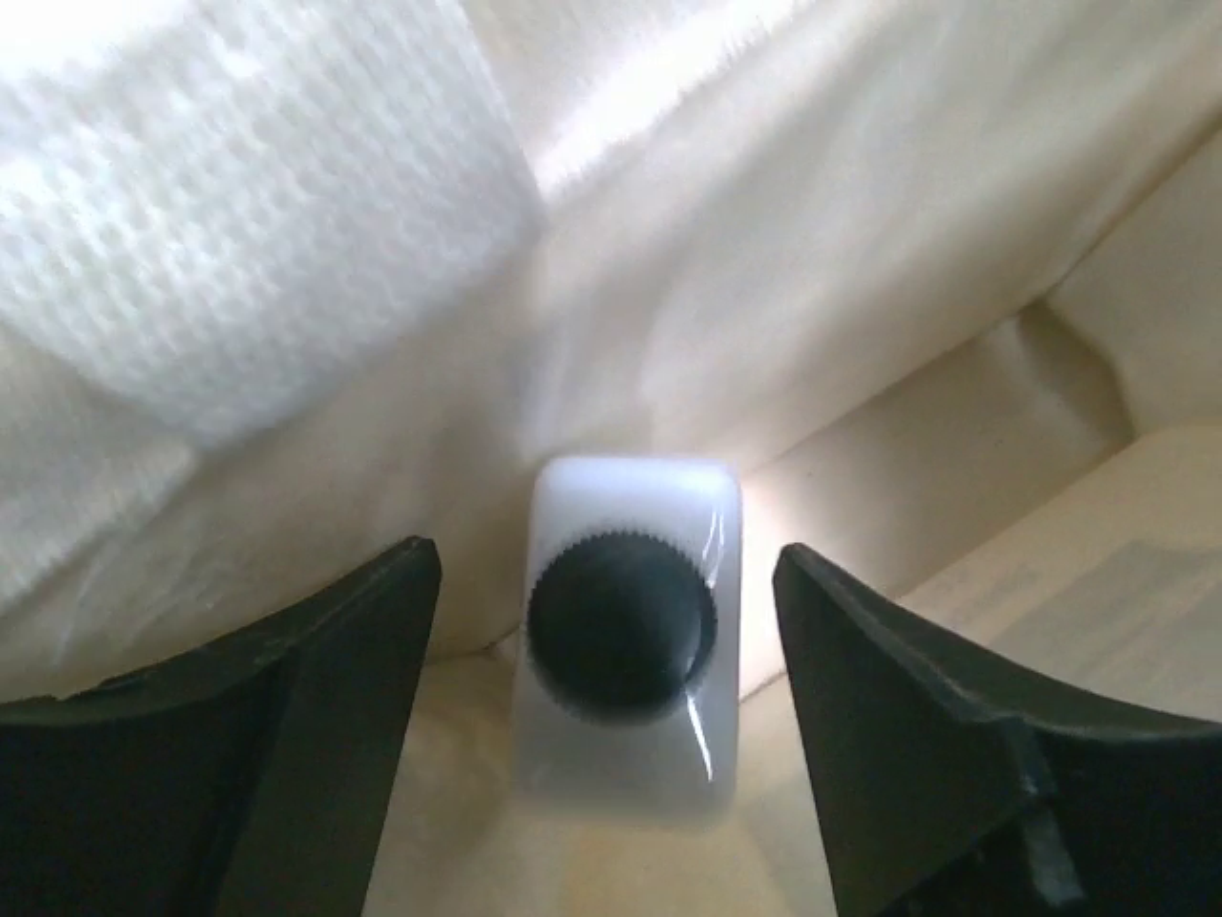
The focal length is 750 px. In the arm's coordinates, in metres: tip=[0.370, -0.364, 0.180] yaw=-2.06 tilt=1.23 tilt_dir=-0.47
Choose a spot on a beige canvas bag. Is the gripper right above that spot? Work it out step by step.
Beige canvas bag: at (860, 247)
Going straight down, the gripper lands at: (597, 561)
Gap right in the picture ≈ 0.064 m
Gap up in the picture ≈ 0.080 m
Picture right, in the arm's axes = (cos(yaw), sin(yaw)) = (cos(-2.06), sin(-2.06)) = (-0.470, -0.883)
Picture up, in the arm's axes = (-sin(yaw), cos(yaw)) = (0.883, -0.470)
Move = gap right * picture right + gap up * picture up = 0.064 * (-0.470, -0.883) + 0.080 * (0.883, -0.470) = (0.041, -0.094) m
Target = tip + move = (0.370, -0.364) + (0.041, -0.094) = (0.411, -0.458) m
Distance to move = sqrt(0.041^2 + (-0.094)^2) = 0.103 m
Lined up (within 0.02 m)? 0.103 >= 0.02, so no
